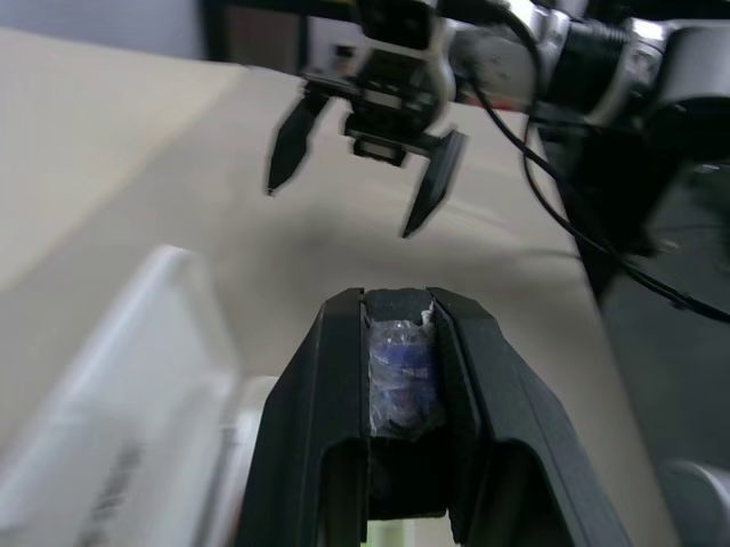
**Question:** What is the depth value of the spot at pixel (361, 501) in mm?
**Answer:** About 57 mm

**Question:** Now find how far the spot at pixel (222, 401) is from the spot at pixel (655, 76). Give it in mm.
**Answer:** About 314 mm

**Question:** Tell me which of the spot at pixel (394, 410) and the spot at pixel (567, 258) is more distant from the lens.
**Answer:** The spot at pixel (567, 258)

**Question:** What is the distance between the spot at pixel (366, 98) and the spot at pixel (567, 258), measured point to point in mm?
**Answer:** About 204 mm

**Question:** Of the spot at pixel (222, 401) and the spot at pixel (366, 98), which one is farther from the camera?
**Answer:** The spot at pixel (366, 98)

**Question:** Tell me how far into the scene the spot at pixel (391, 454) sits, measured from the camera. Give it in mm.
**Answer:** About 65 mm

